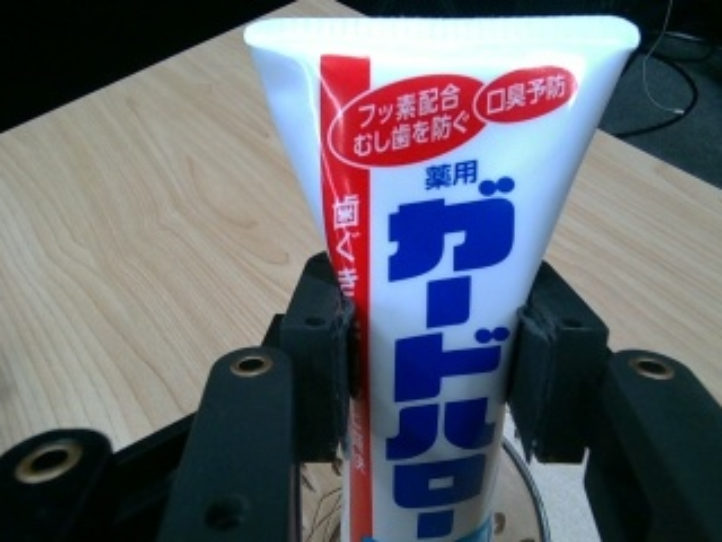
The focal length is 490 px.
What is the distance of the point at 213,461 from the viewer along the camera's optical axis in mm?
55

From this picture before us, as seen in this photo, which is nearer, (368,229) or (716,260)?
(368,229)

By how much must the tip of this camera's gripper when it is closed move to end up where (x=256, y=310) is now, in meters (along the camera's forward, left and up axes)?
(0.174, 0.074, -0.016)

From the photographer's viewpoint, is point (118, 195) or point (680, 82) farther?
point (680, 82)

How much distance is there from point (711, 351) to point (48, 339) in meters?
0.362

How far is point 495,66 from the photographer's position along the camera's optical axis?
6.7 cm

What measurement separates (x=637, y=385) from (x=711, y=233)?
0.279 metres

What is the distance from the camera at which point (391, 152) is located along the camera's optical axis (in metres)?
0.071

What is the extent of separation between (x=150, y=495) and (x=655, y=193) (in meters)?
0.336

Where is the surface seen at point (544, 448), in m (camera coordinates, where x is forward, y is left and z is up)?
(0.080, -0.030, -0.029)

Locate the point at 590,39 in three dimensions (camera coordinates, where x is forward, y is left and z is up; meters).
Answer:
(0.069, -0.033, 0.034)

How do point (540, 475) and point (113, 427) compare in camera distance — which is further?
point (113, 427)

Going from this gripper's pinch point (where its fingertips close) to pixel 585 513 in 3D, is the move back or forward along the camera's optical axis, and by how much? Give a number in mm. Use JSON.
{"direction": "forward", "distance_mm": 91}

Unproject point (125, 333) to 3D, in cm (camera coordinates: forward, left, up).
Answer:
(28.6, 13.5, -3.5)

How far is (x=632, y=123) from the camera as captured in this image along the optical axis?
53.07 inches

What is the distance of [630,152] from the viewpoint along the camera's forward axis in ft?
1.092

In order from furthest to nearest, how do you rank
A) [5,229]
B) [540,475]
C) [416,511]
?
[5,229] → [540,475] → [416,511]

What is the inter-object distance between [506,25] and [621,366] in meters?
0.054

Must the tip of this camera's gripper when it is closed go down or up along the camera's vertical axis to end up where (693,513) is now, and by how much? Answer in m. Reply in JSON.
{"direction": "down", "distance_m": 0.018}

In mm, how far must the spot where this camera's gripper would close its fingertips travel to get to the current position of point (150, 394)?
202

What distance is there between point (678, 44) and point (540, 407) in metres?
1.951

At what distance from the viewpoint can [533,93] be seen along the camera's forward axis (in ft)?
0.225

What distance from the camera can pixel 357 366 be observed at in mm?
86

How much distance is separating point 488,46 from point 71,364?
11.29 inches

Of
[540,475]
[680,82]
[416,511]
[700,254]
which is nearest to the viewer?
[416,511]

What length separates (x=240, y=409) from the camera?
6.3 cm

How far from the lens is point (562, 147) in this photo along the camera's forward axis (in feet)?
0.235
